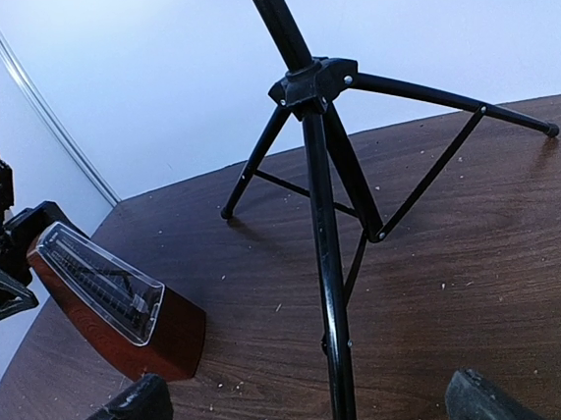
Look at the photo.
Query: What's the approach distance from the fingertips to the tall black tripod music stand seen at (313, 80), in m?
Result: 0.155
